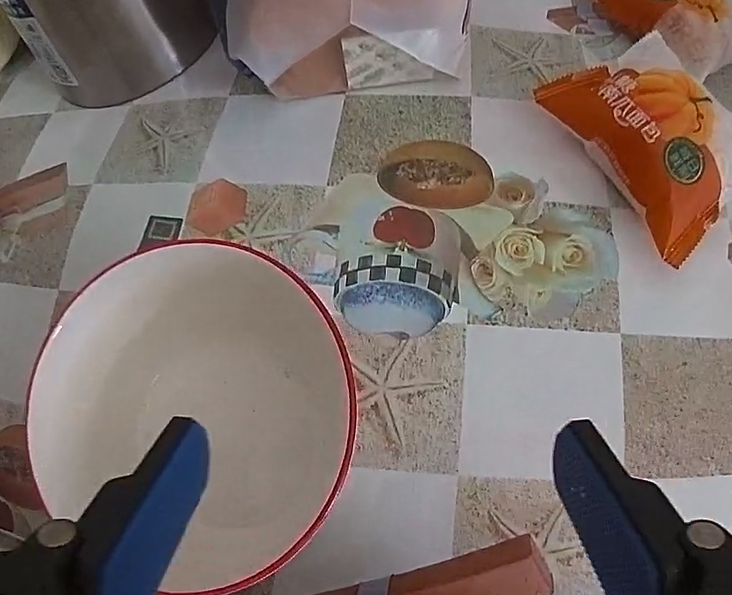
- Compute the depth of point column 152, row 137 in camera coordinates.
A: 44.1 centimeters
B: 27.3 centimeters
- B: 27.3 centimeters
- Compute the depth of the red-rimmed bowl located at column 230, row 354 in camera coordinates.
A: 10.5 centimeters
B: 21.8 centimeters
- B: 21.8 centimeters
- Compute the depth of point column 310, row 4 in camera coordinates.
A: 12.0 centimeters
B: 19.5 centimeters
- B: 19.5 centimeters
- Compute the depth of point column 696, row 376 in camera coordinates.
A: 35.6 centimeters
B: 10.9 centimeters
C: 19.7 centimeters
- C: 19.7 centimeters
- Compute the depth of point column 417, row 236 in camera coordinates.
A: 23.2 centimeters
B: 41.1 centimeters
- A: 23.2 centimeters
